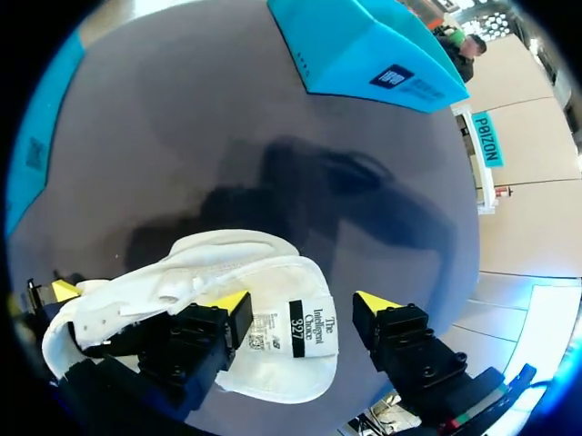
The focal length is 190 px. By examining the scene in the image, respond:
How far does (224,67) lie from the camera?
0.547ft

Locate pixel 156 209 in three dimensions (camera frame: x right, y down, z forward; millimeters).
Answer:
(-144, -14, 147)

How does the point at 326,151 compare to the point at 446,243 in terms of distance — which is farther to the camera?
the point at 446,243

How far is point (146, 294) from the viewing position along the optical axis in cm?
8.3

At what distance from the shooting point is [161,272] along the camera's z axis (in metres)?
0.094

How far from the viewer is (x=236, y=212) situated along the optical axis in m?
0.182

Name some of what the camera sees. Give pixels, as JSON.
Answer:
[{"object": "tongue", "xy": [270, 333]}, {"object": "label", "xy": [311, 328]}]

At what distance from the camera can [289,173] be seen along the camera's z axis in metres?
0.205

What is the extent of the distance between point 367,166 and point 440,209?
9.53 inches

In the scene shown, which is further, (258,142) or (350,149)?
(350,149)

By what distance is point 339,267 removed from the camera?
232 mm

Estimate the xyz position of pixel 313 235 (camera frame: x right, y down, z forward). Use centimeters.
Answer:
(1.1, 1.4, 21.7)

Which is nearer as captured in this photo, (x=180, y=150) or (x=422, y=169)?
(x=180, y=150)

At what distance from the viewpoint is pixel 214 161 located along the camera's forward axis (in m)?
0.172

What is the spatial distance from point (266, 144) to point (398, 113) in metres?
0.279

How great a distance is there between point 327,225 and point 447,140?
495mm

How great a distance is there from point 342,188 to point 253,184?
0.110 metres

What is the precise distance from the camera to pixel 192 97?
0.509 ft
